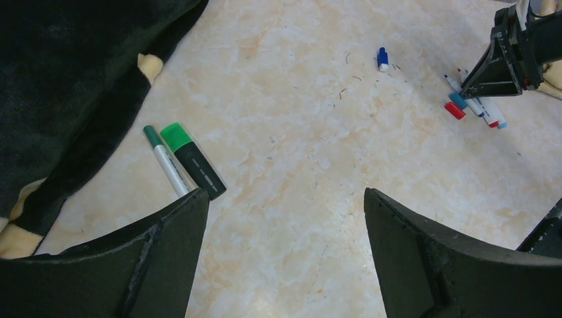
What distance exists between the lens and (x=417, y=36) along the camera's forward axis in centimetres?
48.9

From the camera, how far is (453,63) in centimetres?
48.3

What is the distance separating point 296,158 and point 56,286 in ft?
1.086

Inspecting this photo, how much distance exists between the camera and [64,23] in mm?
241

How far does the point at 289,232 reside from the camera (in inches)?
13.56

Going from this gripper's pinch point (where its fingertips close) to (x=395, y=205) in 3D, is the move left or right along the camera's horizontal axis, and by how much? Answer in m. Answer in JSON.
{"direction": "right", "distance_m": 0.045}

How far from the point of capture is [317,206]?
1.184 feet

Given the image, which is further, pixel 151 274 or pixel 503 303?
pixel 151 274

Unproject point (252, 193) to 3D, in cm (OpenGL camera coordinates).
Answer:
(-4.1, -4.3, -35.2)

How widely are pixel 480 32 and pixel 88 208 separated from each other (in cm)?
67.7

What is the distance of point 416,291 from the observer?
8.7cm

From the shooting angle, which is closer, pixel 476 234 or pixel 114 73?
pixel 114 73

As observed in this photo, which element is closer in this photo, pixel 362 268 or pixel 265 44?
pixel 362 268

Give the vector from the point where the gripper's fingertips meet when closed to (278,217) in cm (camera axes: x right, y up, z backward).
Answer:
(-0.9, -5.2, -19.9)

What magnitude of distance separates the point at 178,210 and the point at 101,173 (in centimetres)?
28.1

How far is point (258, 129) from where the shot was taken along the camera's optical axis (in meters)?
0.382

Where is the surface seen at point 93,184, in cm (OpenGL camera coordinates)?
(-22.0, -2.9, -32.5)

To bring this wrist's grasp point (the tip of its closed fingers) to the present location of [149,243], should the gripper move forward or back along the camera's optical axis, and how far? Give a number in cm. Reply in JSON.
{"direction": "back", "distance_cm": 6.4}

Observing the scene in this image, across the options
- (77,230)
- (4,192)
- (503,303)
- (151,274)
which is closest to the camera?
(503,303)

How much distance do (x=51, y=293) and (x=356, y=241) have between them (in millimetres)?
337

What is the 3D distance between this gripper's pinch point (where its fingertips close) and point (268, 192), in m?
0.209

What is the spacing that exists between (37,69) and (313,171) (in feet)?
0.965

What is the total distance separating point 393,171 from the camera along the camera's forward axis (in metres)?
0.395

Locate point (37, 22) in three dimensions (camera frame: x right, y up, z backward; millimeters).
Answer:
(-196, 108, -224)

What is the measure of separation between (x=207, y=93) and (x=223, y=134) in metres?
0.063

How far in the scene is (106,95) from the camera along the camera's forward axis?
333 millimetres

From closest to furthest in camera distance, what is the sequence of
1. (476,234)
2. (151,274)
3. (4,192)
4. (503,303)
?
(503,303) → (151,274) → (4,192) → (476,234)
